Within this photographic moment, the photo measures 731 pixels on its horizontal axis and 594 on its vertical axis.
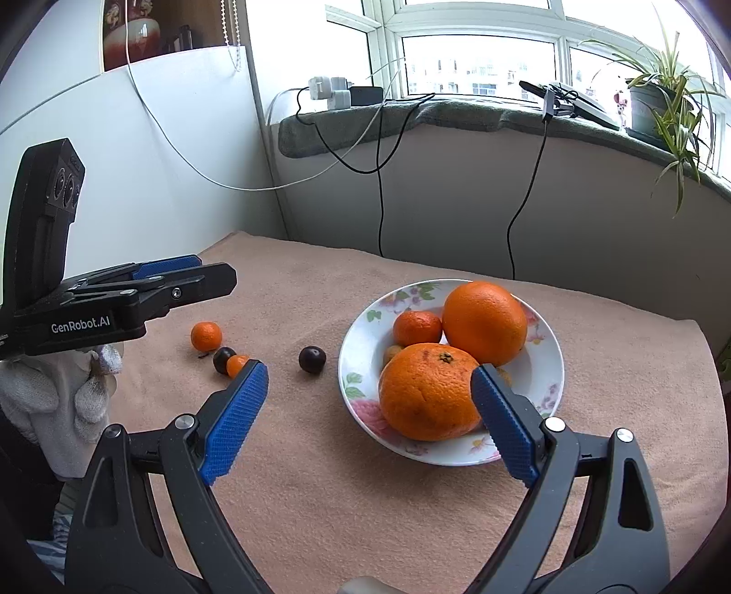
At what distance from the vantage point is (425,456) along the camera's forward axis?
14.6 centimetres

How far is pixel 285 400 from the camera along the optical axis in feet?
0.731

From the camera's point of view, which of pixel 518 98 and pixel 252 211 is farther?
pixel 518 98

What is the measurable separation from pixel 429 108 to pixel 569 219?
271 mm

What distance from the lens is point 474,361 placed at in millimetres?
169

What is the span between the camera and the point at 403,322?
22.6 cm

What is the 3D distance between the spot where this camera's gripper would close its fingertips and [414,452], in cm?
7.2

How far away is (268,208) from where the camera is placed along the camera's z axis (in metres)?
0.594

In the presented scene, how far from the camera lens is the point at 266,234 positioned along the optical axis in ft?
1.996

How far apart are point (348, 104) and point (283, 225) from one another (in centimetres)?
32.5

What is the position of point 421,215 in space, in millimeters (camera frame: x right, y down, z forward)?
(92, -123, 459)

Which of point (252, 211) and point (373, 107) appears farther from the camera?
point (252, 211)

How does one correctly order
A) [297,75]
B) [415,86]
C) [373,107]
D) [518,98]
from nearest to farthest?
[373,107]
[297,75]
[518,98]
[415,86]

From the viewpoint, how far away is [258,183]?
547 mm

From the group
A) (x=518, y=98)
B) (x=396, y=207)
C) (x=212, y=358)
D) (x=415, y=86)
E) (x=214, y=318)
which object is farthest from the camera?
(x=415, y=86)

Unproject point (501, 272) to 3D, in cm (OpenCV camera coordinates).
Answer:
(23.3, -2.8, 44.8)

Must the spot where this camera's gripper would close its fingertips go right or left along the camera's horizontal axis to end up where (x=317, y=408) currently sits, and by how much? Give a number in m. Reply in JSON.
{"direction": "left", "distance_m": 0.042}

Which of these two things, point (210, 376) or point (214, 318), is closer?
point (210, 376)

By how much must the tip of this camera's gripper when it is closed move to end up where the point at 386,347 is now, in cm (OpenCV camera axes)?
(1.5, 1.5, 11.2)

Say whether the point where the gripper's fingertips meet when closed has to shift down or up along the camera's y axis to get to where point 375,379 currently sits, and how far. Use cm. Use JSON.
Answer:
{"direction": "down", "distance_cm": 3.5}

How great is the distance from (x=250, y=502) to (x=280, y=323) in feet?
0.636

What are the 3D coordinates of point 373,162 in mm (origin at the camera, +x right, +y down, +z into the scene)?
(11, -214, 445)

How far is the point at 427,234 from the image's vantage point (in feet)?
1.561

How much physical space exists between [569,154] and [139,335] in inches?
18.94

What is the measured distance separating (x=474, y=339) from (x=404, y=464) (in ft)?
0.339

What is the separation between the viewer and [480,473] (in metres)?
0.152

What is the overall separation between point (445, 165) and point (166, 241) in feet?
1.563
